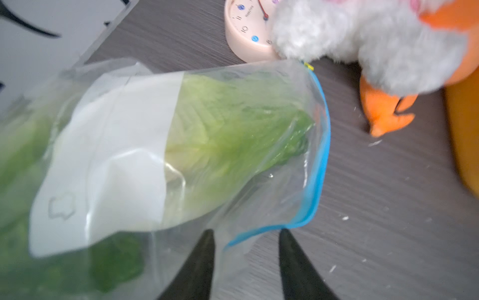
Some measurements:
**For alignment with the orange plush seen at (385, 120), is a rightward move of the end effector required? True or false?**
true

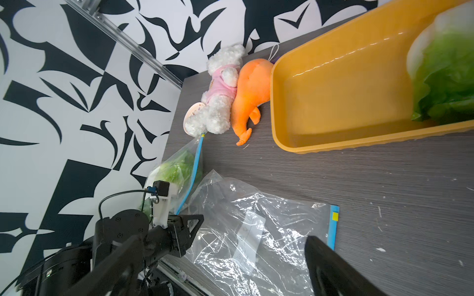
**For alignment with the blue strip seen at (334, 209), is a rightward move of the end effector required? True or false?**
true

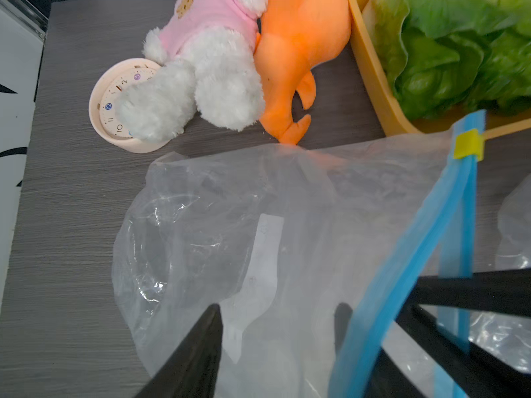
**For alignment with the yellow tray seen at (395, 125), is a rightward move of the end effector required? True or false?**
true

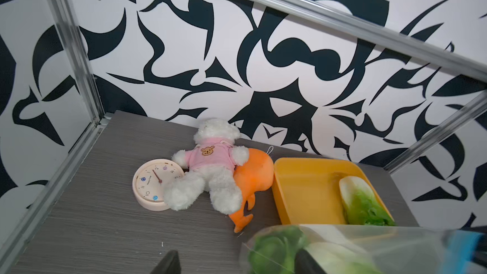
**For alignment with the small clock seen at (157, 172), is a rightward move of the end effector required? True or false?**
false

